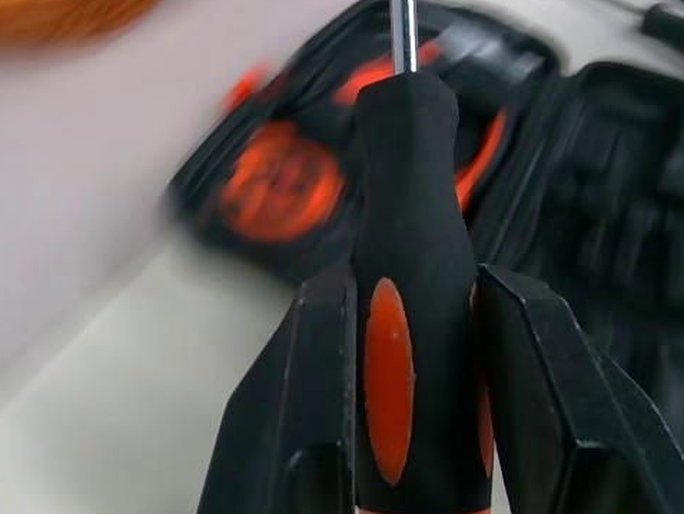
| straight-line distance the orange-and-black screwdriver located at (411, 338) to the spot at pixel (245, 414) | 31 mm. |
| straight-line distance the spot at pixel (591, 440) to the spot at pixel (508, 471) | 20 mm. |
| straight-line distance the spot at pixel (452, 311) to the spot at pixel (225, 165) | 182 mm. |
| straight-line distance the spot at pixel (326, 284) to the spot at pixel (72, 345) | 181 mm. |
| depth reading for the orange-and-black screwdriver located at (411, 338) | 86 mm. |
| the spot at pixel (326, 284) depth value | 87 mm. |
